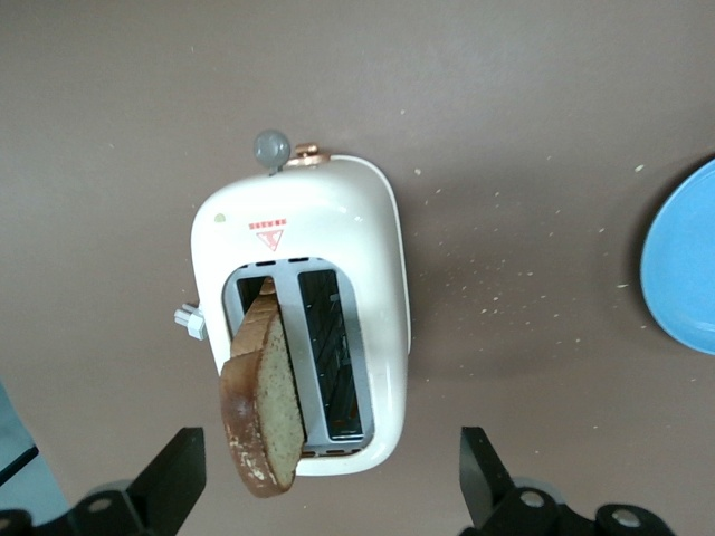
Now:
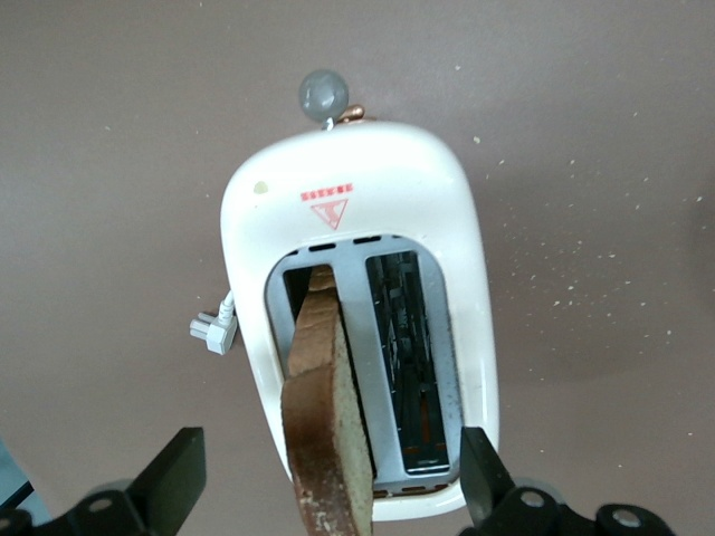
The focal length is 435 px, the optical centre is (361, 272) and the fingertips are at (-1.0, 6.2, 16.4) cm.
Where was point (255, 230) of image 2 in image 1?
[215, 248]
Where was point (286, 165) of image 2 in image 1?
[239, 202]
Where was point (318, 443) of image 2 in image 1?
[243, 403]
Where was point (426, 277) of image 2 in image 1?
[342, 289]
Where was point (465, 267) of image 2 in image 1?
[371, 283]
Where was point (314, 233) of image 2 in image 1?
[259, 253]
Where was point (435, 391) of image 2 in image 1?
[352, 377]
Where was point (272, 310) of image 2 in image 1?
[228, 308]
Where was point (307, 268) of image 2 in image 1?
[256, 278]
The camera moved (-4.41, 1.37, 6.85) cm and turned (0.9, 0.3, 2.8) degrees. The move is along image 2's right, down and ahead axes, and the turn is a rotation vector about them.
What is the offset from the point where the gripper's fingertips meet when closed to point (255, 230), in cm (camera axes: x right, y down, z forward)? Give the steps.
Match in image 1: (215, 248)
Lens distortion: small
Corrected for the turn = (215, 248) rotated by (-0.9, -0.3, -2.8) degrees = (212, 262)
Disparity in x = 212 - 255 = -43 px
Pixels from centre = 212 - 361 = -149 px
Depth = (focal length × move right - pixels from centre × move ahead) / disparity = (435 × (-4.41) - (-149) × 6.85) / (-43) = (-1918.35 - (-1020.65)) / (-43) = -897.7 / (-43) = 20.9 cm
Right of the camera = (x - centre x) × depth / focal length = (255 - 361) × 20.9 / 435 = -5.1 cm
Down from the camera = (y - centre y) × depth / focal length = (230 - 272) × 20.9 / 435 = -2.0 cm
Offset = (right, down, depth) - fingertips = (-5.1, -2.0, 20.9) - (-1.0, 6.2, 16.4) = (-4.1, -8.2, 4.5) cm
Between the fingers? no
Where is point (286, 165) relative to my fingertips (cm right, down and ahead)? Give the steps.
Match in image 1: (239, 202)
Lens distortion: small
Corrected for the turn = (239, 202) rotated by (-0.9, -0.3, -2.8) degrees = (234, 215)
Disparity in x = 234 - 286 = -52 px
Pixels from centre = 234 - 361 = -127 px
Depth = (focal length × move right - pixels from centre × move ahead) / disparity = (435 × (-4.41) - (-127) × 6.85) / (-52) = (-1918.35 - (-869.95)) / (-52) = -1048.4 / (-52) = 20.2 cm
Right of the camera = (x - centre x) × depth / focal length = (286 - 361) × 20.2 / 435 = -3.5 cm
Down from the camera = (y - centre y) × depth / focal length = (165 - 272) × 20.2 / 435 = -5.0 cm
Offset = (right, down, depth) - fingertips = (-3.5, -5.0, 20.2) - (-1.0, 6.2, 16.4) = (-2.5, -11.2, 3.8) cm
Between the fingers? no
